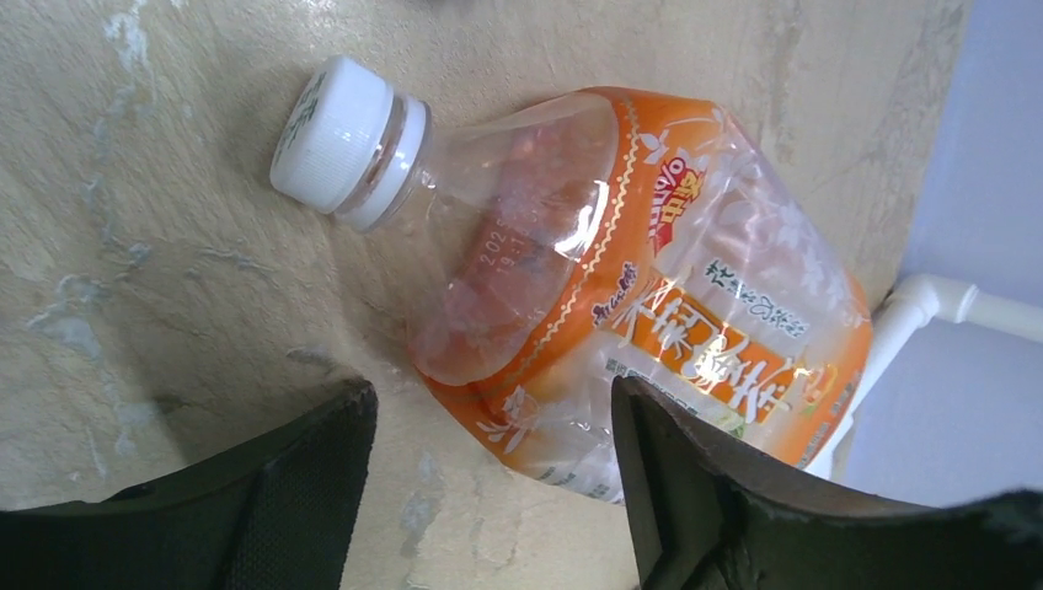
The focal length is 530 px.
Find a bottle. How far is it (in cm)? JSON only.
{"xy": [592, 220], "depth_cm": 11.9}
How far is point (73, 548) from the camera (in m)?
0.04
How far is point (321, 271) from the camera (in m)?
0.13
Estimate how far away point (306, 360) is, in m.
0.14
